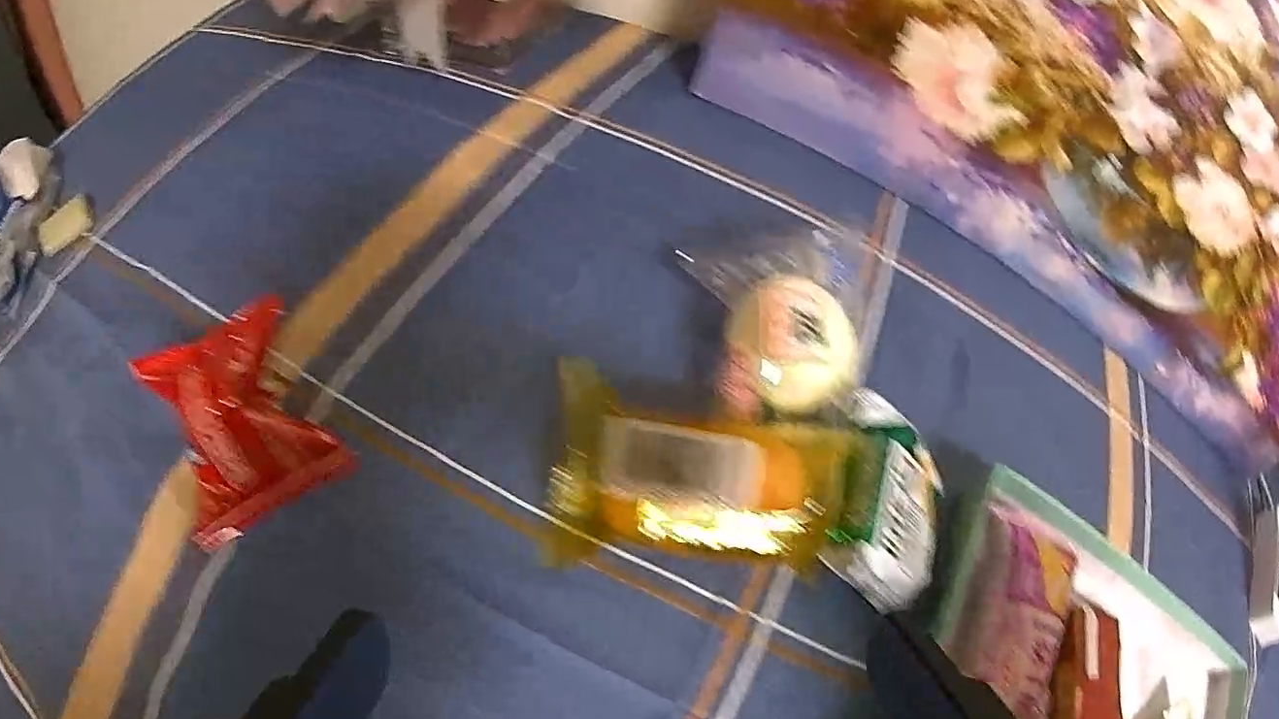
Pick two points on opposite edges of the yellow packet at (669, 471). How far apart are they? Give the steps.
Actual size: about 9.9 cm
Opposite edges: (559, 460), (843, 489)
Size in pixels = sqrt((843 - 559)^2 + (489 - 460)^2) = 285 px
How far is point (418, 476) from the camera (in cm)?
21.7
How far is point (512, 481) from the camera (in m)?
0.222
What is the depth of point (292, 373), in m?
0.226
